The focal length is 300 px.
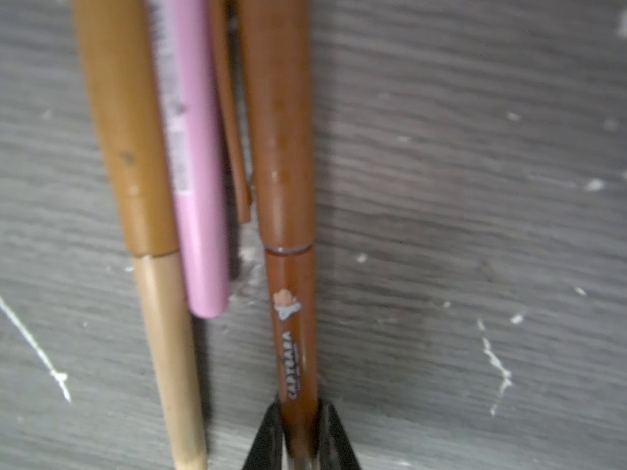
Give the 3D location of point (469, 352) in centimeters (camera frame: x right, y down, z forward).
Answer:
(4.3, 3.1, 8.3)

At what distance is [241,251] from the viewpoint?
3.08 inches

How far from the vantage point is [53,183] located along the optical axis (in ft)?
0.249

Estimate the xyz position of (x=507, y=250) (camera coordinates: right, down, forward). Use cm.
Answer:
(4.7, 0.4, 7.4)

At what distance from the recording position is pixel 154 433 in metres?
0.101

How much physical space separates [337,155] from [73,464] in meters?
0.147

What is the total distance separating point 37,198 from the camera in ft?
0.254

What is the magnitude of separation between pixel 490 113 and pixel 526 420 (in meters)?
0.083

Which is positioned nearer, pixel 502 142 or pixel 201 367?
pixel 502 142

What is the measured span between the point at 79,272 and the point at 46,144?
33 millimetres

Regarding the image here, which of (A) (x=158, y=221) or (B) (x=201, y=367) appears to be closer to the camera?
(A) (x=158, y=221)

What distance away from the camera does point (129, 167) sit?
61 millimetres

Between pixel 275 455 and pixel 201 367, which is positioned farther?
pixel 201 367

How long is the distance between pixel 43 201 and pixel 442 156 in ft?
0.333

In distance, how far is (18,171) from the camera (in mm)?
75

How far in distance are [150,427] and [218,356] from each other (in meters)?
0.042

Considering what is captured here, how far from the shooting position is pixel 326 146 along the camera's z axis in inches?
2.72

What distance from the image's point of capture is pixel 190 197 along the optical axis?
0.064 m

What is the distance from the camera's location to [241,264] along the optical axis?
0.079 m

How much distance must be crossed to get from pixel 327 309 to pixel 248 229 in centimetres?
3.0

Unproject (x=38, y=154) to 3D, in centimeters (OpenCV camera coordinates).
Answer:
(-7.0, -1.9, 7.4)
